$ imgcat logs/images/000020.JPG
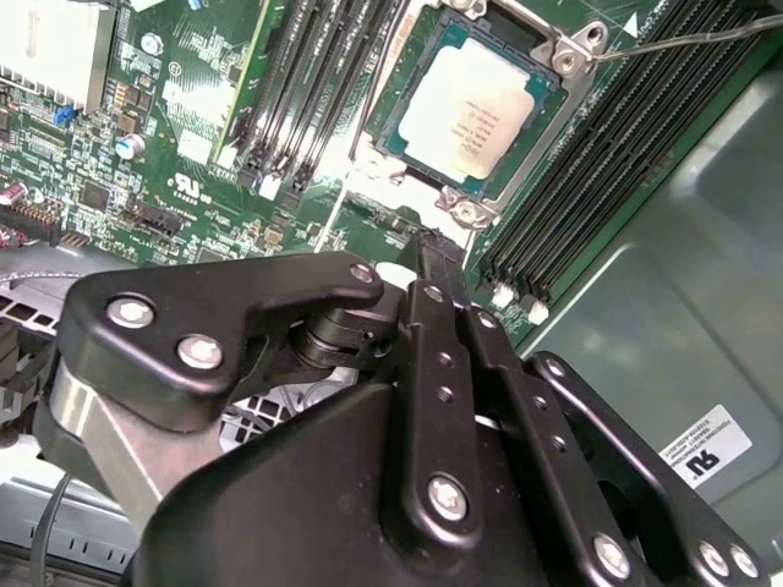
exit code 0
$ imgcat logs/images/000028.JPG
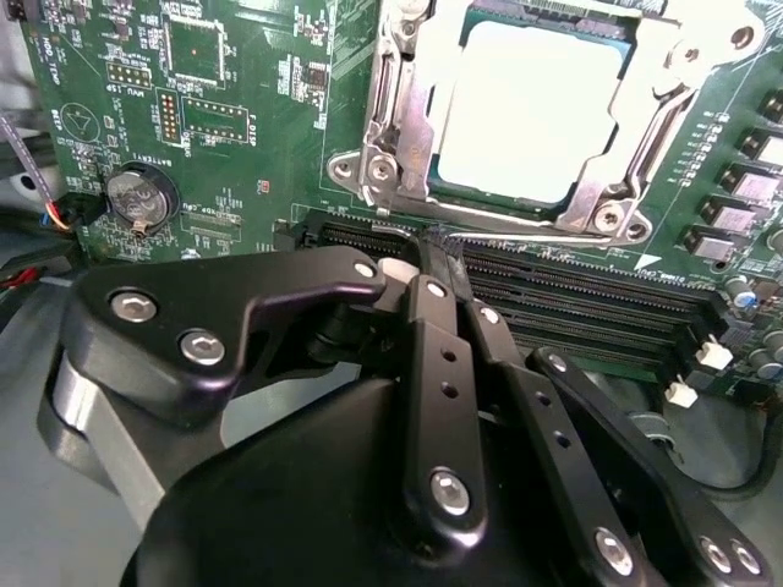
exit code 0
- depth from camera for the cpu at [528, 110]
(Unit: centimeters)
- I'd estimate 12.7 centimeters.
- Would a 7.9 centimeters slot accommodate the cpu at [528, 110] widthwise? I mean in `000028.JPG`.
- Yes
